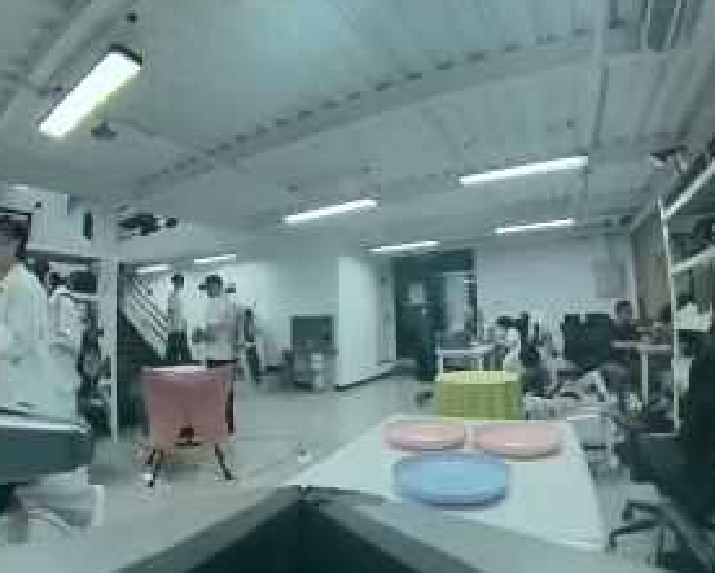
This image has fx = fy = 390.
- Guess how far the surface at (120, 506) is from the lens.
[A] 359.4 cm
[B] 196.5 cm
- [B] 196.5 cm
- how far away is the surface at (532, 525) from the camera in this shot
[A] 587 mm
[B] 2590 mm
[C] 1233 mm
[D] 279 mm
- [A] 587 mm
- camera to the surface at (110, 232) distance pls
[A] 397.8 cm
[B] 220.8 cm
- [A] 397.8 cm
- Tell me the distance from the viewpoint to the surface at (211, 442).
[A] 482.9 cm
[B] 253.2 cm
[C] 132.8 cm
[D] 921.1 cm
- [B] 253.2 cm
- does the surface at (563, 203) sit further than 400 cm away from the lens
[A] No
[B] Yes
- [B] Yes
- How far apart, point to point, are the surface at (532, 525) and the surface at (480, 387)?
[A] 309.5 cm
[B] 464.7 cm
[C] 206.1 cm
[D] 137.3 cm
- [C] 206.1 cm
